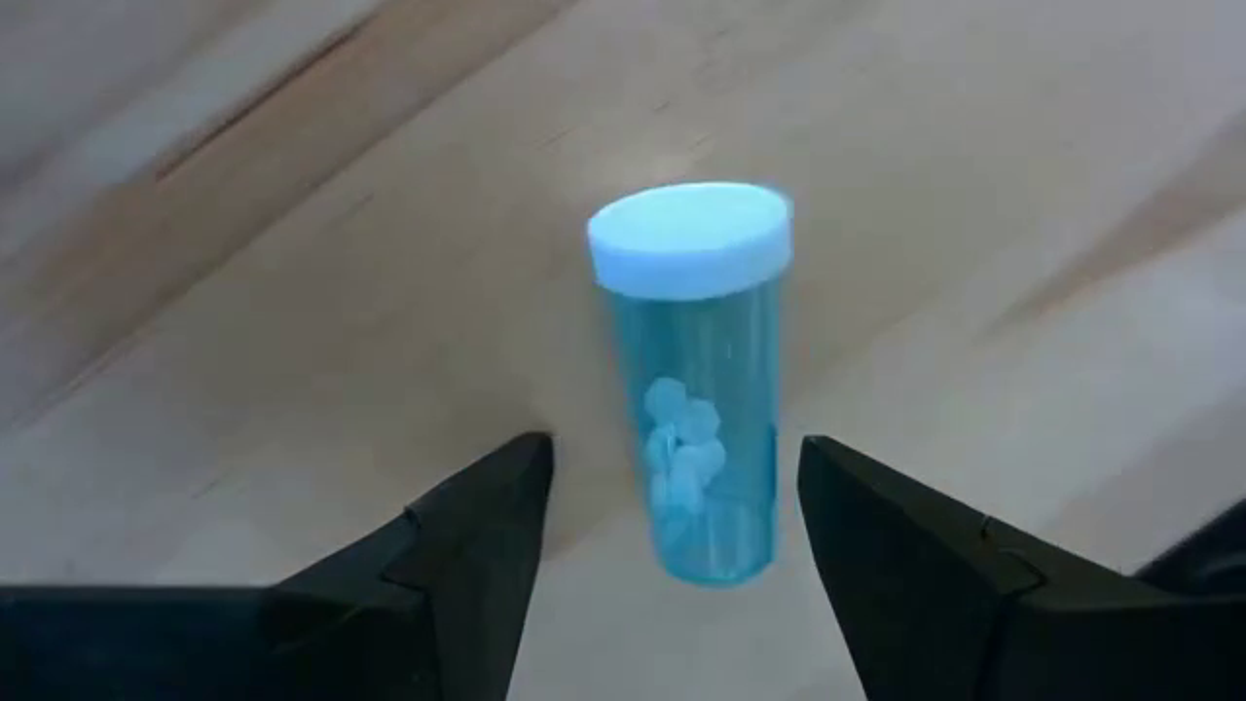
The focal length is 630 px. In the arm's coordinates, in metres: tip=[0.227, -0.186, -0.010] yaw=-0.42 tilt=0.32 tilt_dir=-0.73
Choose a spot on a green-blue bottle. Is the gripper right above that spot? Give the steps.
Green-blue bottle: pixel (694, 407)
Spot straight below the gripper: (672, 446)
Error right in the image ≈ 0.004 m
Error up in the image ≈ 0.008 m
Image right, in the arm's axes = (cos(yaw), sin(yaw)) = (cos(-0.42), sin(-0.42)) = (0.913, -0.408)
Image up, in the arm's axes = (-sin(yaw), cos(yaw)) = (0.408, 0.913)
Move = error right × image right + error up × image up = 0.004 × (0.913, -0.408) + 0.008 × (0.408, 0.913) = (0.007, 0.006) m
Goal = tip + move = (0.227, -0.186) + (0.007, 0.006) = (0.234, -0.180) m
Distance to move = √(0.007² + 0.006²) = 0.009 m
Lined up (within 0.02 m)? 0.009 < 0.02, so yes
